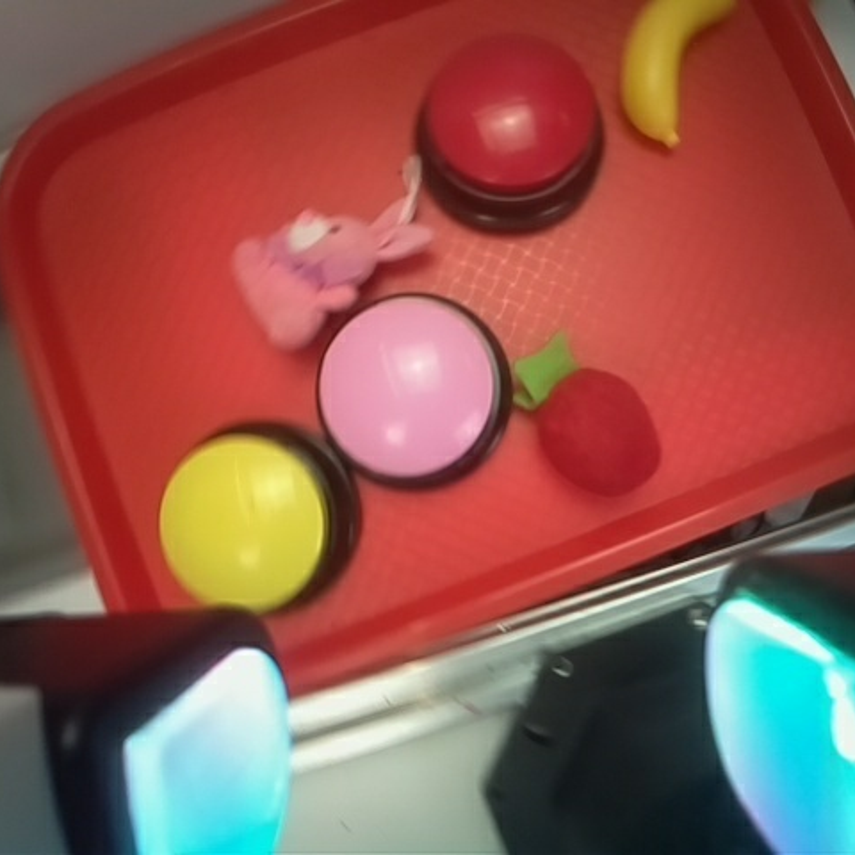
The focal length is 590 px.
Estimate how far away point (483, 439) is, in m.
0.245
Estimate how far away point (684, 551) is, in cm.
26.0
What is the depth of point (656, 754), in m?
0.208
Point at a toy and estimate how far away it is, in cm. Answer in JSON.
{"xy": [309, 268], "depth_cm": 24.1}
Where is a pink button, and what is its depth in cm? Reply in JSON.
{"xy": [407, 387], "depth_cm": 23.6}
